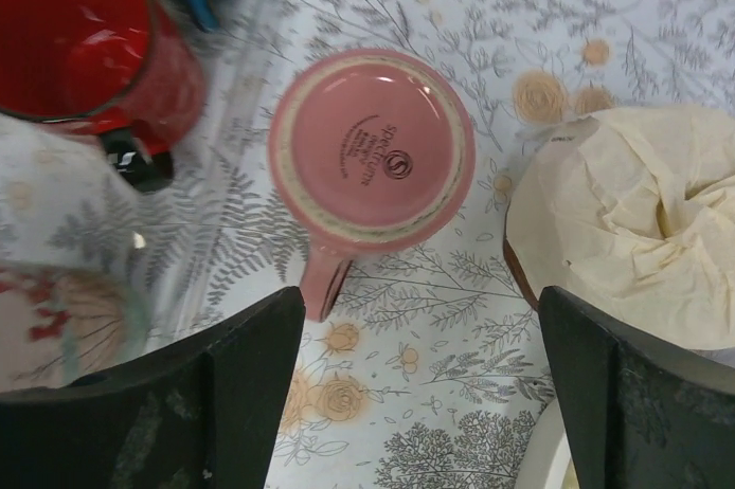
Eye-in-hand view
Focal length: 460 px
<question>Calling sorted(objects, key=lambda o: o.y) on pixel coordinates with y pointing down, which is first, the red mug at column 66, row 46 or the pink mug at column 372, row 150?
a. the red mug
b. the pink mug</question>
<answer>a.</answer>
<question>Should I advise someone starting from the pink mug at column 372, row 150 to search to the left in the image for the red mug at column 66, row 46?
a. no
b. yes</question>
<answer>b.</answer>
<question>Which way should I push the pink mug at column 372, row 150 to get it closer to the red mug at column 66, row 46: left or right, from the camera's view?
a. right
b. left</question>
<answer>b.</answer>
